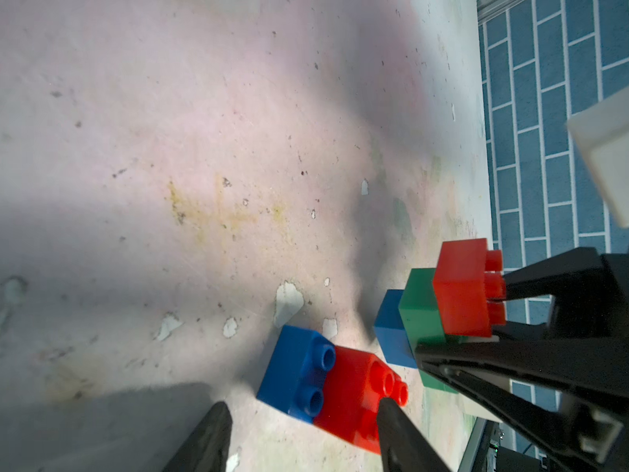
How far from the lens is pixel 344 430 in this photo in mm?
92

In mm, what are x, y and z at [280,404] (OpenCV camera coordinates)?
(-13, 59, 94)

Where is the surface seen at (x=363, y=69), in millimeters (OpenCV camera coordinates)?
(32, -103, 184)

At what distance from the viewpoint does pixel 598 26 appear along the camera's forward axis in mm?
524

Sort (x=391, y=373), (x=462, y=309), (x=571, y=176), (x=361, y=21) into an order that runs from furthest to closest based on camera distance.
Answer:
(x=571, y=176)
(x=361, y=21)
(x=462, y=309)
(x=391, y=373)

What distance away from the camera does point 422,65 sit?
0.280 meters

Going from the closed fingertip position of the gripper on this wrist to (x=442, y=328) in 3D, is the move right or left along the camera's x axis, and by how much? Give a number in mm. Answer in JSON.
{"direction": "right", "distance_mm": 69}

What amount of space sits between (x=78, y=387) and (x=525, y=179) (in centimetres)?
76.6

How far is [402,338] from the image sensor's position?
149 millimetres

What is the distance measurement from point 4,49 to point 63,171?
0.026 m

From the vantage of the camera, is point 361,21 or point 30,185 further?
point 361,21

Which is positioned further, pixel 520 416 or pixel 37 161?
pixel 520 416

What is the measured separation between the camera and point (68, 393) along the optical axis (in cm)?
6.1

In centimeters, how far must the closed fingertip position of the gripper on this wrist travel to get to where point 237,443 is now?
3.0

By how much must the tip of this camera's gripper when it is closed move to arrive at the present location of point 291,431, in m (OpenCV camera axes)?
(-0.006, 0.026, 0.022)

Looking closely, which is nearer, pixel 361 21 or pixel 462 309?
pixel 462 309

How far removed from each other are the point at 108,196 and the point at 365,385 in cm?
10.3

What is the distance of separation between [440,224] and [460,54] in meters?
0.291

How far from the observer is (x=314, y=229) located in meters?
0.134

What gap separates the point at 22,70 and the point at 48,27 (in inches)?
0.51

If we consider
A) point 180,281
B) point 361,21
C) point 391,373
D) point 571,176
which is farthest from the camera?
point 571,176

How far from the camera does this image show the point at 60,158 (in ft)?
0.211

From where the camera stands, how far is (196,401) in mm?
83

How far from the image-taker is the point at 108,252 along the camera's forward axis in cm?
7.0

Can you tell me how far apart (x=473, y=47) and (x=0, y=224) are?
65.9cm

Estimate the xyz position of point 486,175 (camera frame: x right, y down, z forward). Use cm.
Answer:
(34.6, -11.1, 56.0)

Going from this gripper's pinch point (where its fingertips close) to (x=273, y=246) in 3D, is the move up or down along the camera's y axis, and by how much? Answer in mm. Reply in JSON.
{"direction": "up", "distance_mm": 52}
